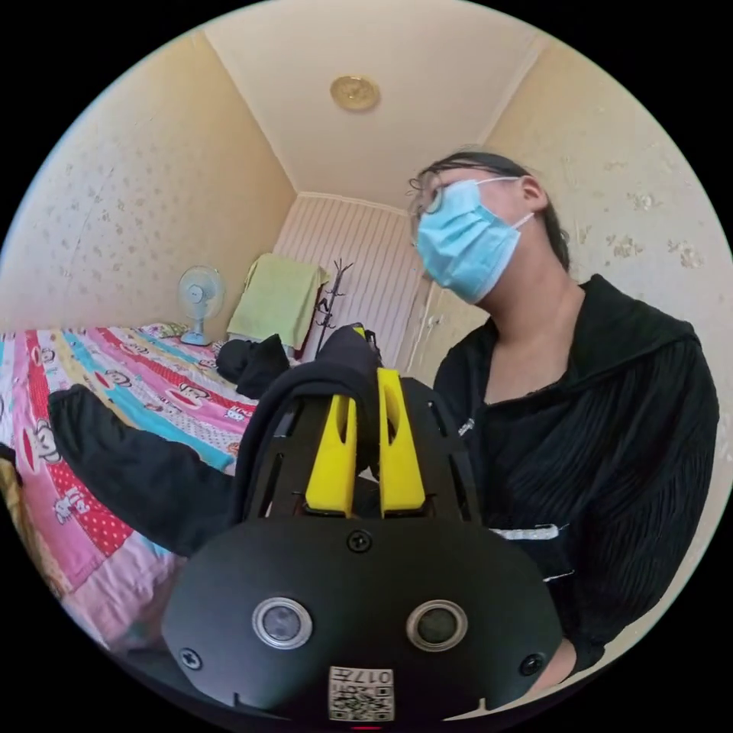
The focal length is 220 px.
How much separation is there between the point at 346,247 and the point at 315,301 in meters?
0.910

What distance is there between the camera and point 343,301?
2.903m

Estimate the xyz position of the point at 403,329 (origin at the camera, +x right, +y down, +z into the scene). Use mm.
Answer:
(501, -632, 2981)

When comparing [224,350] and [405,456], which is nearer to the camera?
[405,456]

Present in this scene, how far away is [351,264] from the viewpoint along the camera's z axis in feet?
9.213

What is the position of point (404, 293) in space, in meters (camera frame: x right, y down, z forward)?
(0.509, -1.135, 2.884)

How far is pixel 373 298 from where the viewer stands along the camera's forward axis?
289.9 centimetres

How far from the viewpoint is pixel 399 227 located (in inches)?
106.88

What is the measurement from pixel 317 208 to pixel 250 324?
6.649ft

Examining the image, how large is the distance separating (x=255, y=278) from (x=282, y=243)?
0.731 meters

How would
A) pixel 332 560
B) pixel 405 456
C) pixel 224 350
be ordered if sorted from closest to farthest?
pixel 332 560 → pixel 405 456 → pixel 224 350

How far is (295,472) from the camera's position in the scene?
0.068 metres

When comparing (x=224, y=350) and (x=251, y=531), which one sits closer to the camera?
(x=251, y=531)

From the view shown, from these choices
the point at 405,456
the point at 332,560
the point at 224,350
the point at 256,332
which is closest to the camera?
the point at 332,560

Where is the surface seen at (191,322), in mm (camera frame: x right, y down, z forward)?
(-1795, -521, 1701)

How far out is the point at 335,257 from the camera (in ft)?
9.147

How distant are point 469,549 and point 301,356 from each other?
3.026 m

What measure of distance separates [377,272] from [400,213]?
1.044 metres

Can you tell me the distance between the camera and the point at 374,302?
114.67 inches

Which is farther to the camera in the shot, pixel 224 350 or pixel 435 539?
pixel 224 350

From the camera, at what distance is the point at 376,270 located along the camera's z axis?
282.9 centimetres

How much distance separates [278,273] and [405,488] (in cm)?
309.1

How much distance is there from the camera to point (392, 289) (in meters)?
2.879
